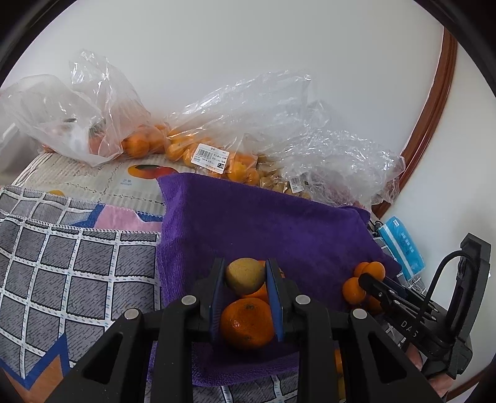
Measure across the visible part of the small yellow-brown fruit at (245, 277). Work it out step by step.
Real size ≈ 2.4 cm
Edges: (245, 257), (245, 296)
Size in the image = 296 − 257 = 39 px
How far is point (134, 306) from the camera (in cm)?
11.4
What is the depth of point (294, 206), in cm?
28.3
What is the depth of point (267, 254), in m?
0.215
